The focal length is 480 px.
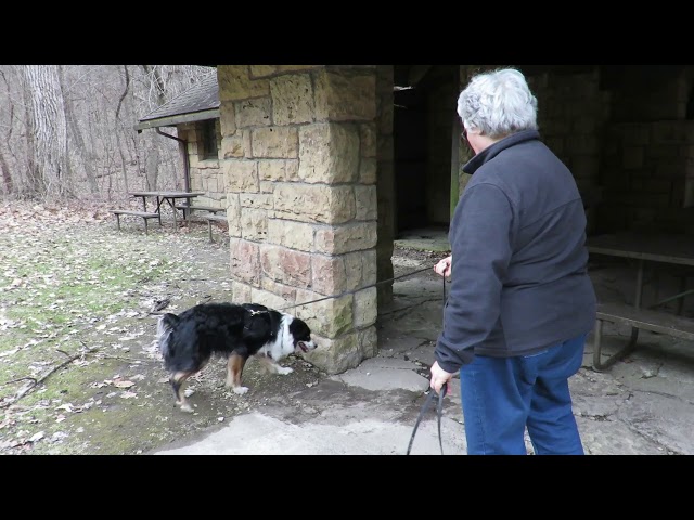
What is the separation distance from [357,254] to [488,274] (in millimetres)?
2190

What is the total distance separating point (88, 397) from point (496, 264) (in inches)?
126

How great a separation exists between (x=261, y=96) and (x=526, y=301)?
3010 mm

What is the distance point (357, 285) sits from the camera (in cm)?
388

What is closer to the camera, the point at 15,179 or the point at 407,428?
the point at 407,428

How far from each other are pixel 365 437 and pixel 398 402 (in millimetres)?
529

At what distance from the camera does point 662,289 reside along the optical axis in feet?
19.8

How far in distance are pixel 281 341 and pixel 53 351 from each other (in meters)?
2.25

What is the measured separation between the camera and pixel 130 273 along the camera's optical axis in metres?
7.07

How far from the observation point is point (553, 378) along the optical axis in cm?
199

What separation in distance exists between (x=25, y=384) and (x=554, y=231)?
3.90 m

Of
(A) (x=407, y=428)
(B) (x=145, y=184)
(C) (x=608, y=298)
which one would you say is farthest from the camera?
(B) (x=145, y=184)

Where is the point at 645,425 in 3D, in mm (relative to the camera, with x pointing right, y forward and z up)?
(1898, 3041, -1050)

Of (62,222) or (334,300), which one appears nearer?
(334,300)

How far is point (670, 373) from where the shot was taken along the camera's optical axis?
12.4ft

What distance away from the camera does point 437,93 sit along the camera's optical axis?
1123cm

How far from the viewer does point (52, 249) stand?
8445 mm

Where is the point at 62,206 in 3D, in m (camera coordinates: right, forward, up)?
(-7.74, 13.02, 1.46)

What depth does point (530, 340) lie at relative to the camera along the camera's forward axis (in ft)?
5.94

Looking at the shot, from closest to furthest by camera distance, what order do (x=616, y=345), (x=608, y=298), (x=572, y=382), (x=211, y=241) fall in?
(x=572, y=382)
(x=616, y=345)
(x=608, y=298)
(x=211, y=241)

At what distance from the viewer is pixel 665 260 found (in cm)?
372

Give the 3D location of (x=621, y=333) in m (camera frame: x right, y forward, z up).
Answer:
(2.68, 4.67, -0.71)

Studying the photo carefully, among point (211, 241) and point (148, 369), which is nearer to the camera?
point (148, 369)
